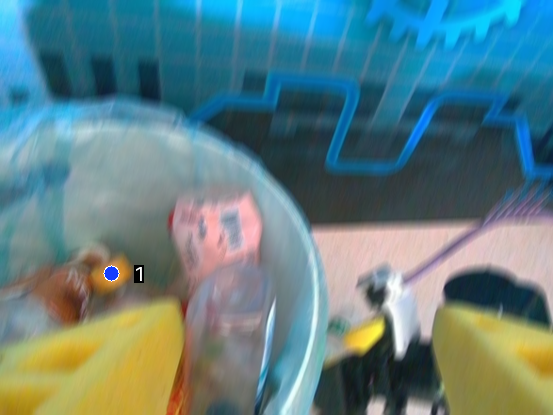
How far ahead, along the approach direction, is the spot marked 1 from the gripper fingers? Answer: Roughly 16.3 centimetres.
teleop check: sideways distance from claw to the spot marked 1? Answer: 16.0 centimetres left.
